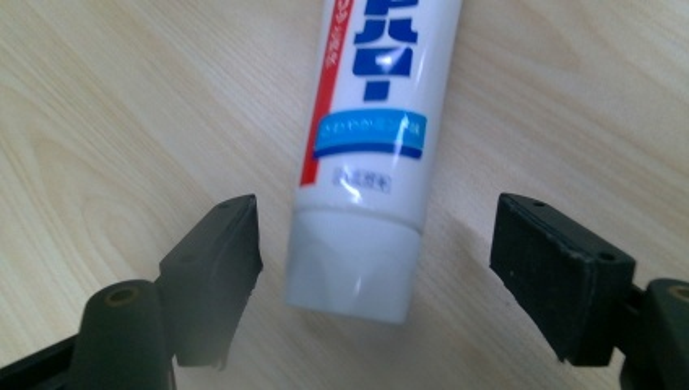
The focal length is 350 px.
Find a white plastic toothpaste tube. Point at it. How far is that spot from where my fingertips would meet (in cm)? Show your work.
Where the fingertips would meet: pixel (371, 215), depth ≈ 11.2 cm
White plastic toothpaste tube: pixel (389, 36), depth ≈ 11.1 cm
Forward = object depth − fingertip depth = 11.1 − 11.2 = -0.1 cm
Right of the fingertips ≈ 0.5 cm
Down from the fingertips ≈ -5.6 cm
Straight-line distance = √(forward² + right² + down²) = √((-0.1)² + 0.5² + (-5.6)²) = 5.6 cm
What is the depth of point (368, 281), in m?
0.09
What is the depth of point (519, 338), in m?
0.12
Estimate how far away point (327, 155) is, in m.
0.10
